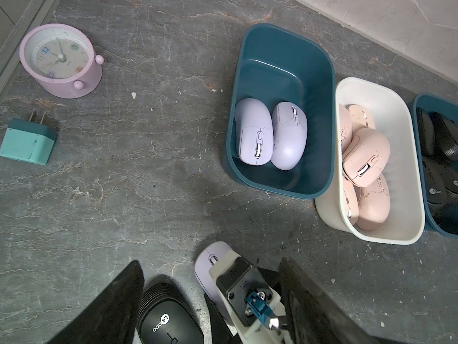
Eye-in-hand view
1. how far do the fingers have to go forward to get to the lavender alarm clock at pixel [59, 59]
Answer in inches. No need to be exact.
Estimated 9 inches.
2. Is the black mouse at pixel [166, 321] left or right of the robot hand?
Left!
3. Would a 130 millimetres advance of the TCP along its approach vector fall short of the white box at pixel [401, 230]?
yes
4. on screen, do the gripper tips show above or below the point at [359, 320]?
The gripper tips appear above the point at [359, 320] in the 2D image.
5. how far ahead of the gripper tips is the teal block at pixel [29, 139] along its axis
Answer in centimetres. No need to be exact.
Approximately 16 centimetres.
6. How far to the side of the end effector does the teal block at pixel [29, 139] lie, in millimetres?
I'd say 224 millimetres to the left.
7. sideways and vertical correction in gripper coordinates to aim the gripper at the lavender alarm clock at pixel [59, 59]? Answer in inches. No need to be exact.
The gripper should go 8 inches to the left and 4 inches up.
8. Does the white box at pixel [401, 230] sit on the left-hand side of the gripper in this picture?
no
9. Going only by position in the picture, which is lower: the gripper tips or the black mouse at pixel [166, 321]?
In the picture, the black mouse at pixel [166, 321] appears lower than the gripper tips.
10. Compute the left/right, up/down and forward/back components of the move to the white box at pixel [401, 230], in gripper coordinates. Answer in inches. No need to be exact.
In the end effector's frame, the offset from the fingertips to the white box at pixel [401, 230] is 12 inches to the right, 6 inches down and 7 inches forward.
